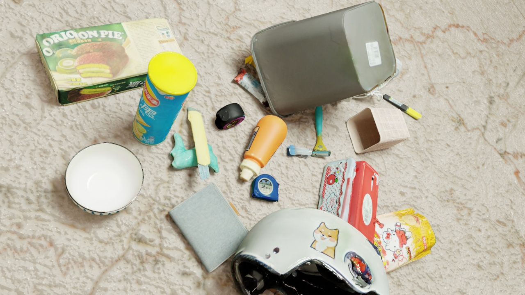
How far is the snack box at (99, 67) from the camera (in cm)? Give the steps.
Opposite edges: (44, 69), (179, 45)
Actual size across the line of sight ≈ 25.6 cm
Size in the image = √((179 - 44)² + (69 - 45)²) = 137 px
Focal length ≈ 380 px
Depth = focal length · actual size / size in the image = 380 · 25.6 / 137 = 71.0 cm
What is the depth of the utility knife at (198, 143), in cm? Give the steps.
Opposite edges: (192, 107), (207, 177)
Actual size across the line of sight ≈ 13.6 cm
Size in the image = √((207 - 192)² + (177 - 107)²) = 72 px
Depth = focal length · actual size / size in the image = 380 · 13.6 / 72 = 71.8 cm
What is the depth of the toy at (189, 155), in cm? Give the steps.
Opposite edges: (170, 154), (215, 155)
Actual size across the line of sight ≈ 8.6 cm
Size in the image = √((215 - 170)² + (155 - 154)²) = 45 px
Depth = focal length · actual size / size in the image = 380 · 8.6 / 45 = 72.6 cm
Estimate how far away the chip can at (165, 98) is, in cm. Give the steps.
Opposite edges: (177, 52), (153, 145)
Actual size across the line of sight ≈ 16.1 cm
Size in the image = √((177 - 153)² + (145 - 52)²) = 96 px
Depth = focal length · actual size / size in the image = 380 · 16.1 / 96 = 63.7 cm
